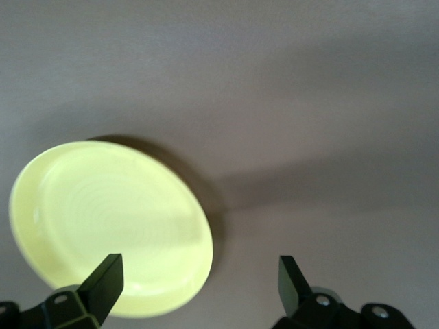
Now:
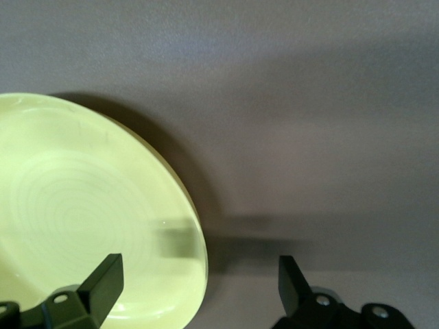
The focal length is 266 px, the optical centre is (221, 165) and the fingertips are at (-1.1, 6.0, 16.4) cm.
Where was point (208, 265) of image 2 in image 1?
[213, 243]
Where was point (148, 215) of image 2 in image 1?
[167, 213]
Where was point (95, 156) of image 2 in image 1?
[126, 176]
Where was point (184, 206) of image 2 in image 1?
[192, 204]
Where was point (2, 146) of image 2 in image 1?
[58, 177]
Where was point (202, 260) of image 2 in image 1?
[208, 241]
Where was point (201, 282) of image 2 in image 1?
[208, 256]
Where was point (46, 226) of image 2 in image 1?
[92, 229]
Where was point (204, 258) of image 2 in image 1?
[209, 239]
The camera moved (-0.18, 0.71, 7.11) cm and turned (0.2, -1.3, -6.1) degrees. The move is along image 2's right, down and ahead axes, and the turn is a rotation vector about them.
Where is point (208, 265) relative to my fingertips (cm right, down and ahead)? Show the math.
Match in image 1: (213, 243)
Lens distortion: small
Corrected for the turn = (213, 243) rotated by (-0.2, 1.3, 6.1) degrees = (211, 243)
Disparity in y = 243 - 265 = -22 px
Pixels from centre = 243 - 165 = 78 px
Depth = (focal length * move down - pixels from centre * move ahead) / disparity = (266 * 0.71 - 78 * 7.11) / (-22) = (188.86 - 554.58) / (-22) = -365.72 / (-22) = 16.6 cm
Right of the camera = (x - centre x) * depth / focal length = (208 - 221) * 16.6 / 266 = -0.8 cm
Down from the camera = (y - centre y) * depth / focal length = (265 - 165) * 16.6 / 266 = 6.2 cm
From the fingertips = (right, down, depth) - fingertips = (-0.8, 6.2, 16.6) - (-1.1, 6.0, 16.4) = (0.3, 0.2, 0.2) cm
Between the fingers? yes
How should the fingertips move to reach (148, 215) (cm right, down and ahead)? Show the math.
Match in image 1: (167, 213)
Lens distortion: small, but the parallax is too slight for a reliable depth
Depth by eye: about 16.3 cm
Right of the camera = (x - centre x) * depth / focal length = (148 - 221) * 16.3 / 266 = -4.5 cm
Down from the camera = (y - centre y) * depth / focal length = (215 - 165) * 16.3 / 266 = 3.1 cm
From the fingertips = (right, down, depth) - fingertips = (-4.5, 3.1, 16.3) - (-1.1, 6.0, 16.4) = (-3.4, -2.9, -0.1) cm
Between the fingers? no
